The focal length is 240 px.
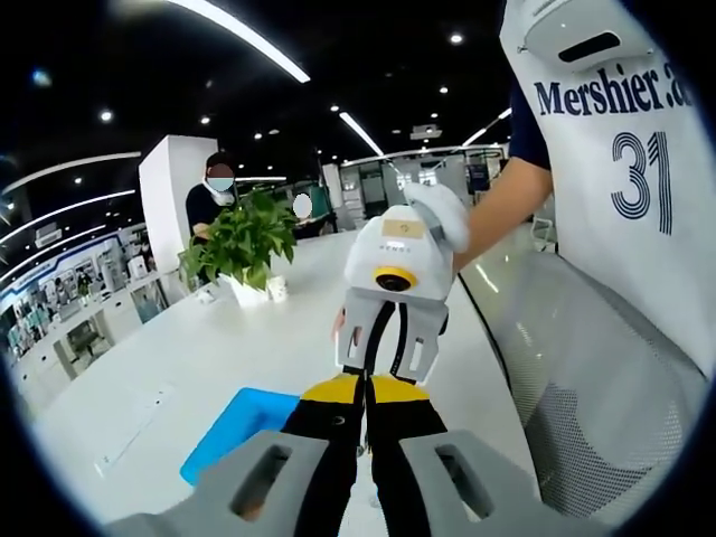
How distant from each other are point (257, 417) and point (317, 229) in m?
1.99

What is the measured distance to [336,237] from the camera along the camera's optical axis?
1669 mm

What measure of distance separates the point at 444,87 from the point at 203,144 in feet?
12.81

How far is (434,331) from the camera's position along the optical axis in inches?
6.94

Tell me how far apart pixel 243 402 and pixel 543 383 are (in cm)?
41.5

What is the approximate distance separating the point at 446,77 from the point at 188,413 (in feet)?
13.78

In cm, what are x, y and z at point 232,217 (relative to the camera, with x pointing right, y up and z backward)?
(-38.8, 15.6, -61.8)

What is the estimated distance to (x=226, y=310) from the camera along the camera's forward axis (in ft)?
2.26

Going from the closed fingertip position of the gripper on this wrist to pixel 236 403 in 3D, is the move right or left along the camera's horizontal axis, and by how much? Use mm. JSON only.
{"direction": "left", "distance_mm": 169}

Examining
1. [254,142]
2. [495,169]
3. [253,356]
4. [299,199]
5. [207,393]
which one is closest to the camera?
[207,393]

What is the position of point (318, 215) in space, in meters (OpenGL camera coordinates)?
(-0.349, 0.435, -1.835)

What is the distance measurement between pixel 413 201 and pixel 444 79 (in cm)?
395.1

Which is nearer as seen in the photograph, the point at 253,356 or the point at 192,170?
the point at 253,356

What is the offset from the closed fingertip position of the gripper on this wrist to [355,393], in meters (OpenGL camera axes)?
(-0.006, 0.004, 0.021)

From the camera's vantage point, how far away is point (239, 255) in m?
0.59

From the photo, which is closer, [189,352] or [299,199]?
[189,352]

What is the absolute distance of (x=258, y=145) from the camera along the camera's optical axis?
3.80 meters

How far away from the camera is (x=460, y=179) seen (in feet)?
16.33

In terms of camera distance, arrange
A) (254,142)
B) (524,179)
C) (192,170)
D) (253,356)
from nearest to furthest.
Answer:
1. (524,179)
2. (253,356)
3. (192,170)
4. (254,142)

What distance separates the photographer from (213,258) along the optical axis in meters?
0.57

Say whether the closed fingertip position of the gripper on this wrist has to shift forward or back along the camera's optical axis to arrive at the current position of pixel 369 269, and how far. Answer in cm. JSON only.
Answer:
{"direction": "forward", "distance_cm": 3.6}

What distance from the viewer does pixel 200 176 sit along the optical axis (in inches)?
103.13

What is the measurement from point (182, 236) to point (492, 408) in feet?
10.80

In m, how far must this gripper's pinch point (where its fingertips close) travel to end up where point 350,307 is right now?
0.08

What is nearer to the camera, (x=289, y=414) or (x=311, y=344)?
(x=289, y=414)

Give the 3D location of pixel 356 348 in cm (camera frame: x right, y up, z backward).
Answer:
(-0.4, -6.3, -18.0)

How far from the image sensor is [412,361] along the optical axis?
17.2cm
